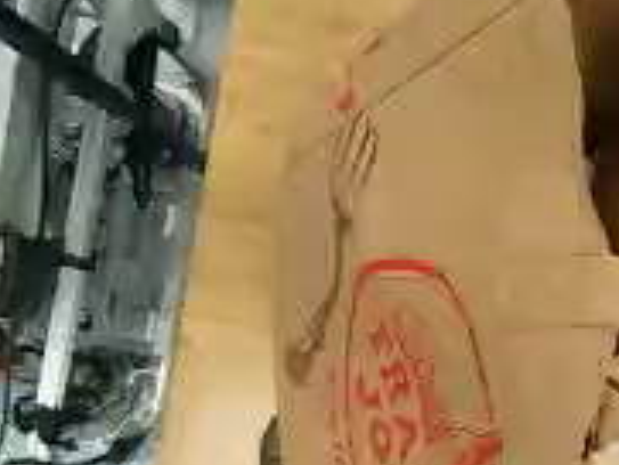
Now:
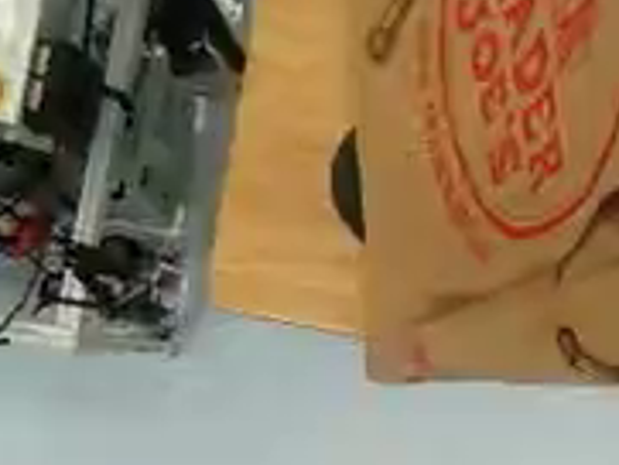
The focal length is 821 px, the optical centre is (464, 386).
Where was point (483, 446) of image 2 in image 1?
out of view
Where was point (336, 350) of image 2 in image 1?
hidden
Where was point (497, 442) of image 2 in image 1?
out of view
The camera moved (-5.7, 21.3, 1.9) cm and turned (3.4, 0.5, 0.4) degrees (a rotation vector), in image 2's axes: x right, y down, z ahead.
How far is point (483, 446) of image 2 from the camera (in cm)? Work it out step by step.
Match in image 1: out of view, so can't triangulate
Depth by eye ~ 123.8 cm
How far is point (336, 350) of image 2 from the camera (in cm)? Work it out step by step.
Match in image 1: hidden, so can't triangulate
Depth by eye ~ 122.6 cm
